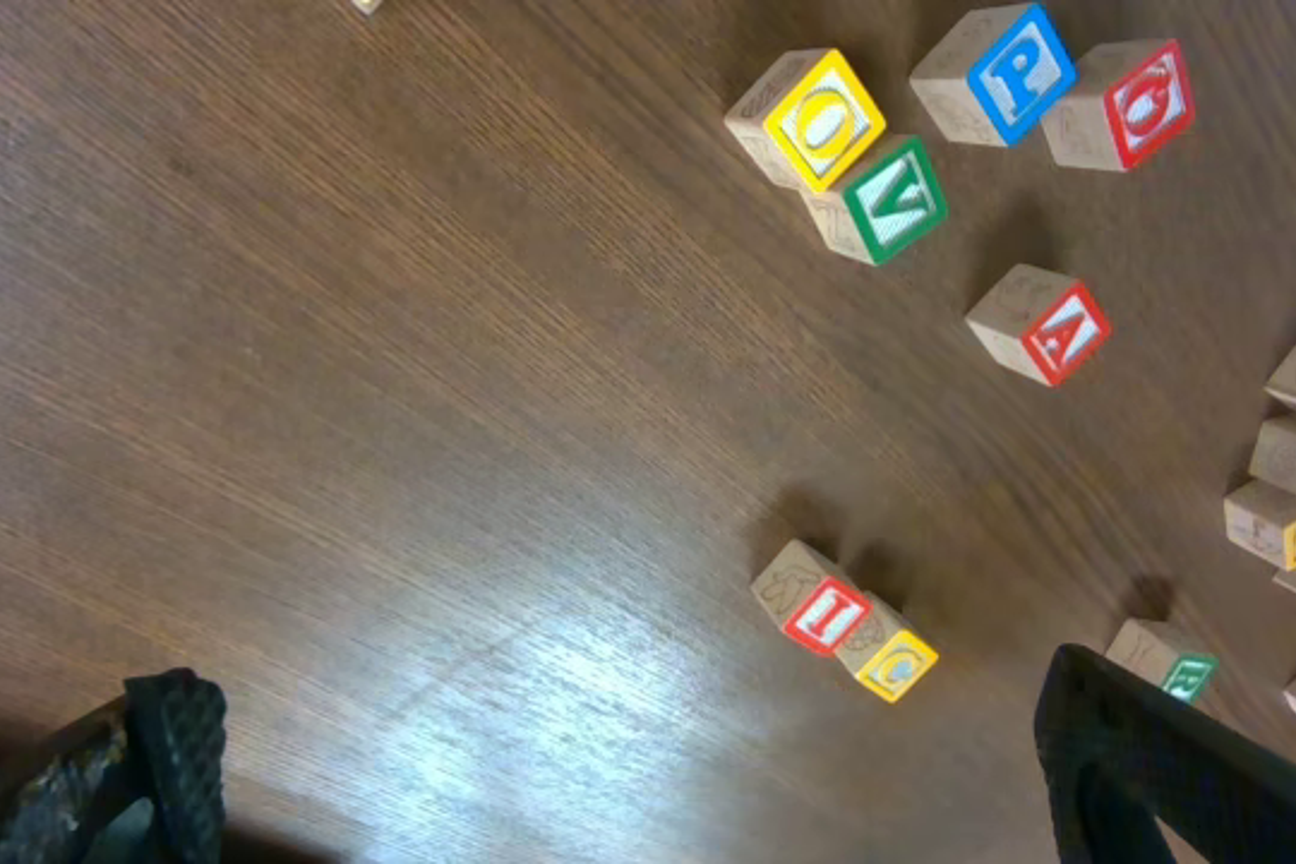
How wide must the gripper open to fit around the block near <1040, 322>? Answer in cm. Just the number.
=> 4.2
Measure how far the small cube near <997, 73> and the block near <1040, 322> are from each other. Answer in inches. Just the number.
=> 3.5
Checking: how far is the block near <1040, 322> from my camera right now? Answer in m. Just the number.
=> 0.279
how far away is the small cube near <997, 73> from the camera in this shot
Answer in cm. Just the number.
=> 23.7
